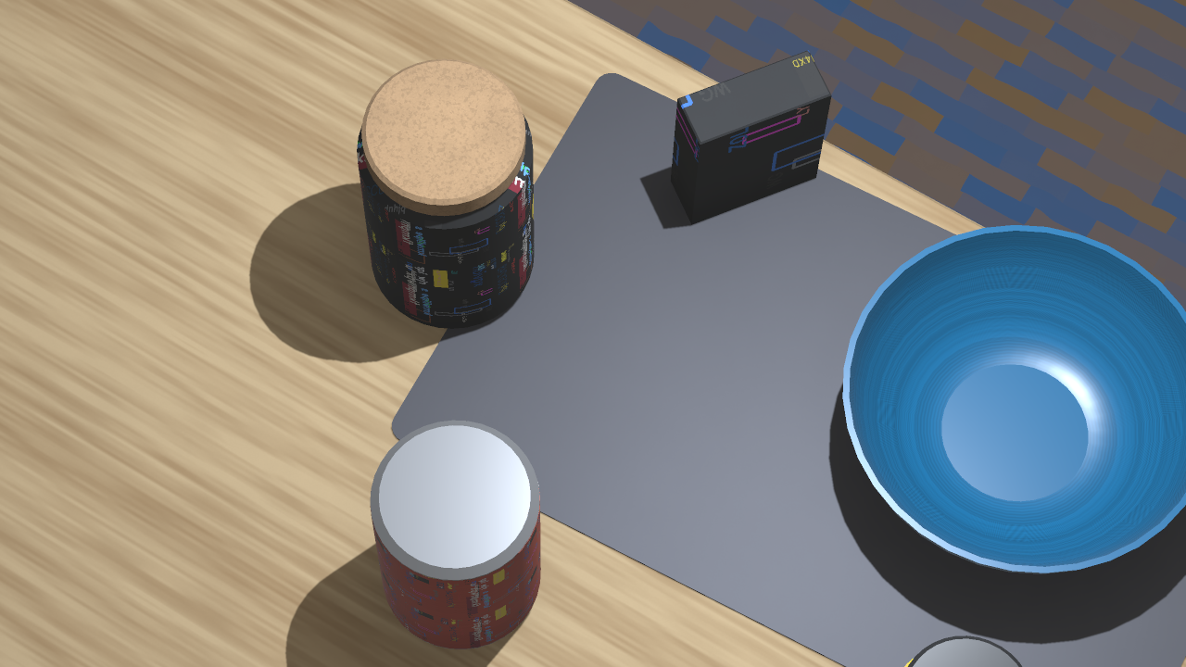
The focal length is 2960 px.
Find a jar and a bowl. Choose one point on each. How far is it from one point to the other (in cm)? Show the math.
Jar: pixel (447, 193), depth ≈ 131.0 cm
Bowl: pixel (1022, 398), depth ≈ 142.1 cm
Difference in the image plane ≈ 28.6 cm
Depth difference = 142.1 - 131.0 = 11.1 cm
Straight-line distance = sqrt(difference in the image plane^2 + depth difference^2) = sqrt(28.6^2 + 11.1^2) = 30.7 cm
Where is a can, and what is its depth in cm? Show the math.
Position in the image: (458, 534)
Edge pixels: (374, 536), (539, 533)
Apparent size = sqrt((539 - 374)^2 + (536 - 533)^2) = 165 px
Real size ≈ 7.1 cm
Depth = focal length * real size / apparent size = 2960 * 7.1 / 165 = 127.4 cm
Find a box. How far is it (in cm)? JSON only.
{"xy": [749, 136], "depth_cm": 139.2}
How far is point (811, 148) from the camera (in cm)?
143.4
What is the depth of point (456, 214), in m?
1.32
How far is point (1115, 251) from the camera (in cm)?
139.9
